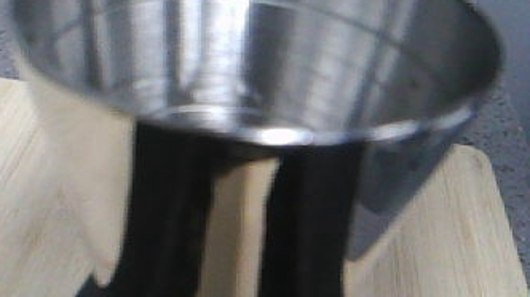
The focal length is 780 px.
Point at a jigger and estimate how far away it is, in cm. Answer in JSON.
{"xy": [251, 90], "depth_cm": 10.0}
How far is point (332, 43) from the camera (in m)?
0.10
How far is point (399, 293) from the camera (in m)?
0.25
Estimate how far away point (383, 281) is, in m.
0.26
